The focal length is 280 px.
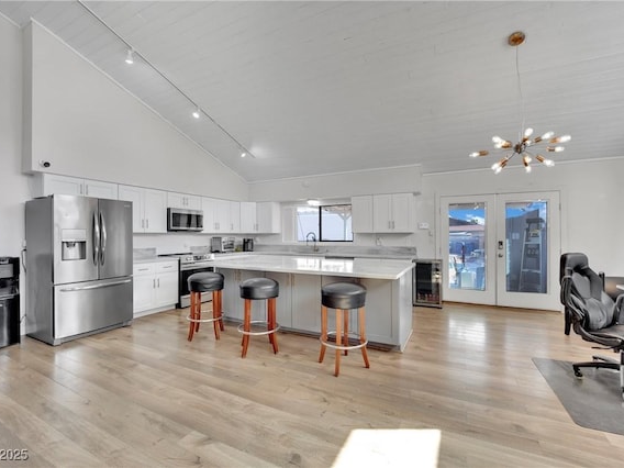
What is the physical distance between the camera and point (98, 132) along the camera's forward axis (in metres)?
4.20

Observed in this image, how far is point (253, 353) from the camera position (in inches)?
122

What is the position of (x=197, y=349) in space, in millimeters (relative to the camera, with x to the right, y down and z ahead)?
(-1289, 1309, 3203)

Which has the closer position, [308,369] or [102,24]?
[308,369]

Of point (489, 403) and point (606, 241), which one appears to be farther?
point (606, 241)

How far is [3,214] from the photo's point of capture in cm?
359

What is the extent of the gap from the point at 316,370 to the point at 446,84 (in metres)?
3.58

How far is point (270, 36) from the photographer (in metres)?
3.15

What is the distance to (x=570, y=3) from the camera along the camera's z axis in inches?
95.0

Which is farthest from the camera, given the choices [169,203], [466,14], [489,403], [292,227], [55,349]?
[292,227]

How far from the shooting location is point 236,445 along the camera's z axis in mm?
1751

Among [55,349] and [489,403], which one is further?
[55,349]

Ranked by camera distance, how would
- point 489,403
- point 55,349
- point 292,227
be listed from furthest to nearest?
point 292,227 → point 55,349 → point 489,403

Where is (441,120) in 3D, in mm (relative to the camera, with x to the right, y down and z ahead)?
(1874, -1643, 4023)

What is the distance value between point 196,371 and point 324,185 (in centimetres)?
442

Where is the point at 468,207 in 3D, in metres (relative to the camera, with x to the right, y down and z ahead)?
(3.00, -0.51, 5.30)

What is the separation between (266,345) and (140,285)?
249 cm

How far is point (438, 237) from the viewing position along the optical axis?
5.46 meters

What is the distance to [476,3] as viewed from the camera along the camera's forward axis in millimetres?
2531

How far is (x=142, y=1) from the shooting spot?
10.1 ft

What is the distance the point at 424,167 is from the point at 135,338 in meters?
5.37

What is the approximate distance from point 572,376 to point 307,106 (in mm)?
4348

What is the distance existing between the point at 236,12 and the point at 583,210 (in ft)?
19.2
